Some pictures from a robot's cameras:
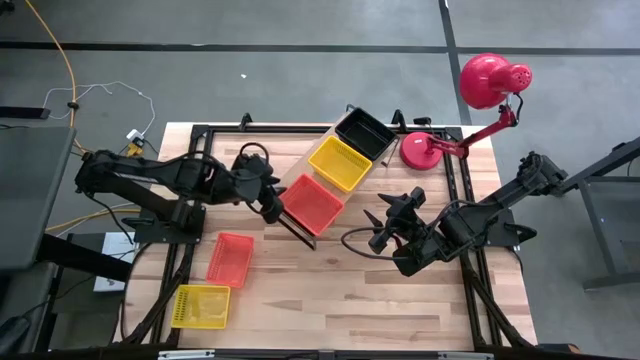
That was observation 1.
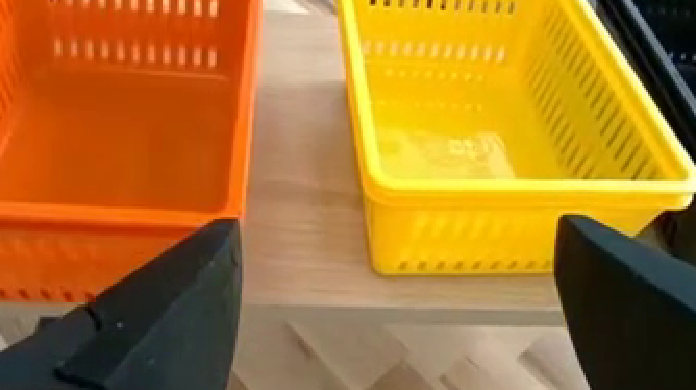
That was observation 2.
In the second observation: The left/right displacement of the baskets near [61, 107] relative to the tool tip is 13.7 centimeters to the left.
